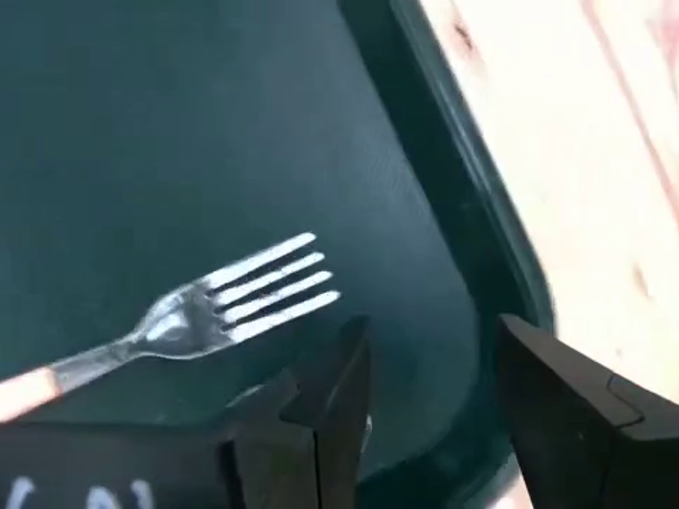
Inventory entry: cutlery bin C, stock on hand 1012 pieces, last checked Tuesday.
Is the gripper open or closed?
It is open.
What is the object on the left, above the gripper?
It is a metal fork.
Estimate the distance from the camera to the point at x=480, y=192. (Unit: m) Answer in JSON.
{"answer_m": 0.151}
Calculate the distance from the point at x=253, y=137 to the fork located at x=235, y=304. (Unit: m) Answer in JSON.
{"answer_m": 0.060}
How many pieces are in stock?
1012 pieces
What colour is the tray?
The tray is dark green.
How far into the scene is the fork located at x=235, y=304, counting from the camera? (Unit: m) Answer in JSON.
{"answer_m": 0.163}
